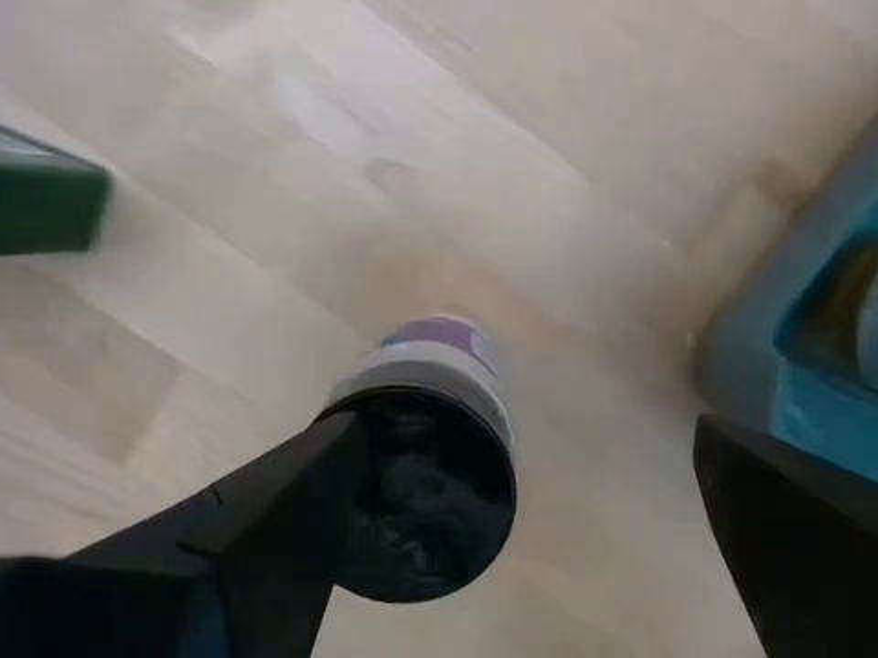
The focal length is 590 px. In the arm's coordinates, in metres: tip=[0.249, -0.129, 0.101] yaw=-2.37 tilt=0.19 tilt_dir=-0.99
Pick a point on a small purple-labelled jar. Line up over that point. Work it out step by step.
Small purple-labelled jar: at (428, 456)
Going straight down, the gripper lands at: (497, 345)
Error right in the picture: about -0.018 m
Error up in the picture: about -0.004 m
Picture right, in the arm's axes = (cos(yaw), sin(yaw)) = (cos(-2.37), sin(-2.37)) = (-0.717, -0.697)
Picture up, in the arm's axes = (-sin(yaw), cos(yaw)) = (0.697, -0.717)
Move = error right * picture right + error up * picture up = -0.018 * (-0.717, -0.697) + (-0.004) * (0.697, -0.717) = (0.010, 0.015) m
New position = tip + move = (0.249, -0.129) + (0.010, 0.015) = (0.259, -0.114) m
Distance to move = sqrt(0.010^2 + 0.015^2) = 0.018 m
Lined up before moving (within 0.02 m)? 0.018 < 0.02, so yes
